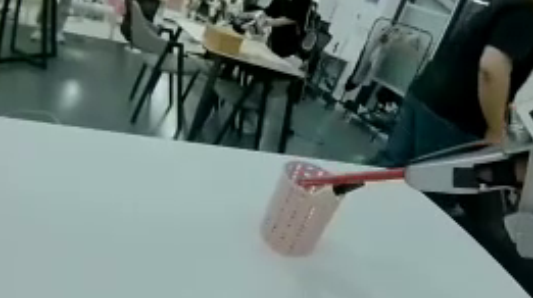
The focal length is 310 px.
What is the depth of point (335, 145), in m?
3.304
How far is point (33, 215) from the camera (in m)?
0.290
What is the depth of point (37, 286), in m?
0.228
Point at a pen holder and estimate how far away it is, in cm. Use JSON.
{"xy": [297, 219], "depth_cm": 38.0}
